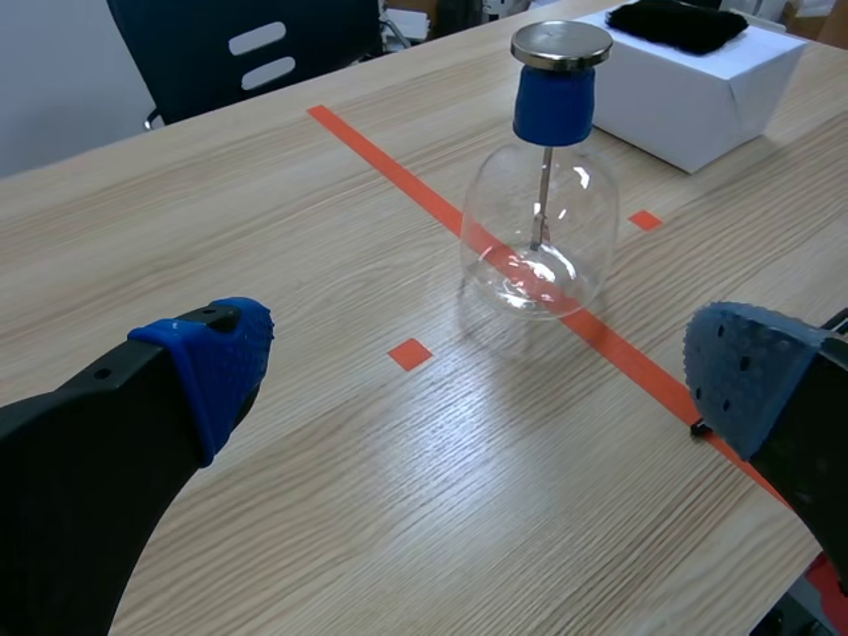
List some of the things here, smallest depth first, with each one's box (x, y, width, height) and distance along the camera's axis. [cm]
clear glass jar: [461, 138, 158, 181]; 28.9 cm
white box: [579, 11, 225, 161]; 40.3 cm
black chair: [107, 0, 275, 127]; 72.3 cm

